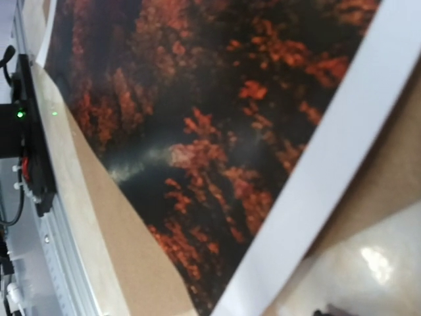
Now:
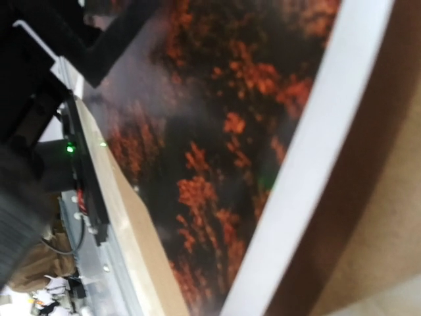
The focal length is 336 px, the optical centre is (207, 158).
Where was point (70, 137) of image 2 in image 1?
[21, 102]
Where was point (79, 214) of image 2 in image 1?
[20, 185]
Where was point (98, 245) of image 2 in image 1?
[40, 215]
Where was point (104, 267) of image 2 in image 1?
[44, 238]
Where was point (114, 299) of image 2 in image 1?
[51, 271]
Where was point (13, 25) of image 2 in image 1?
out of view
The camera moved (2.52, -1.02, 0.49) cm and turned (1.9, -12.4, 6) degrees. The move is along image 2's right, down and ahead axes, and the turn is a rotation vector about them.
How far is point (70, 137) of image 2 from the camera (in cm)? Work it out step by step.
Match in image 1: (21, 102)
Lens distortion: too large to triangulate
Estimated depth ≈ 37.8 cm
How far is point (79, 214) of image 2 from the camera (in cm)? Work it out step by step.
Match in image 1: (20, 185)
Lens distortion: too large to triangulate
Estimated depth ≈ 44.3 cm
